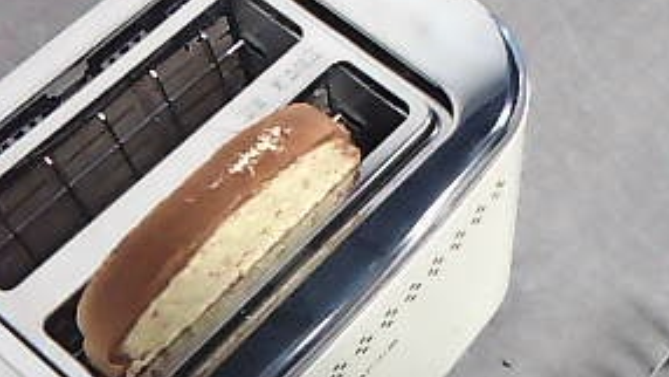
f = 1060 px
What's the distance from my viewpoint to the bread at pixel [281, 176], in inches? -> 12.9 in from the camera.
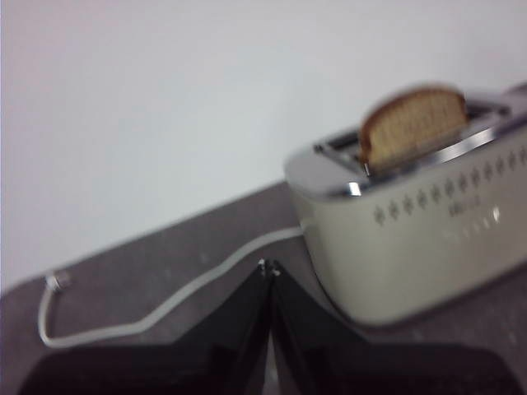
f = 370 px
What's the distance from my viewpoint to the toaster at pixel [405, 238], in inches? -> 13.1 in from the camera.
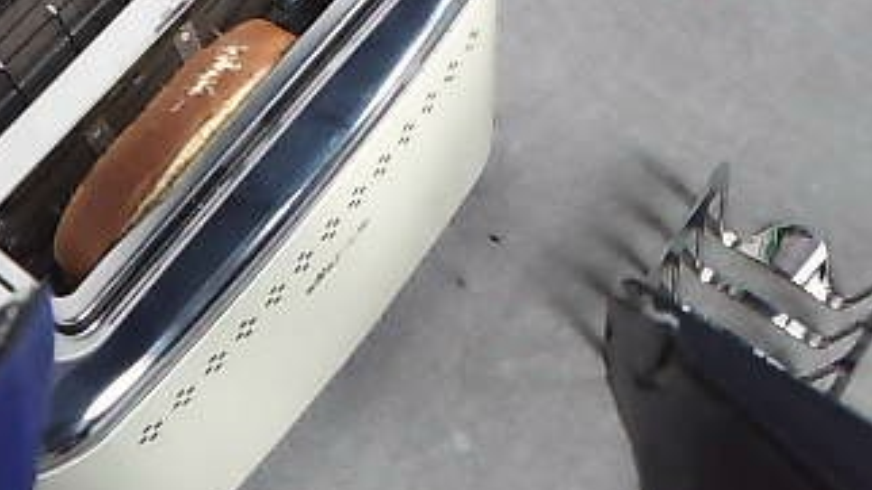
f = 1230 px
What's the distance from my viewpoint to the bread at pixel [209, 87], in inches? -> 14.3 in from the camera.
